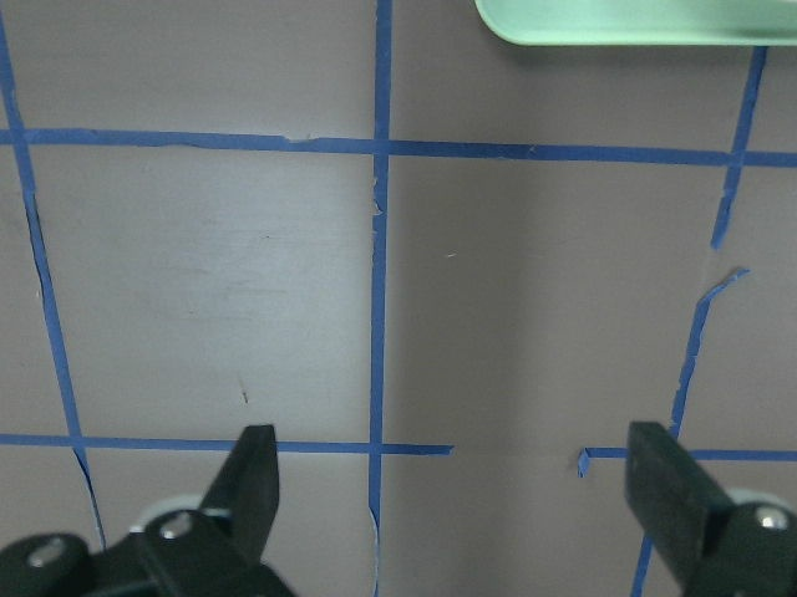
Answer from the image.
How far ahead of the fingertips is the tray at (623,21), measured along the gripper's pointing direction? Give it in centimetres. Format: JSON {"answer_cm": 24.7}
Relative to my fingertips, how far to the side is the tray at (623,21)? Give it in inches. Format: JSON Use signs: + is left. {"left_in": -4.6}
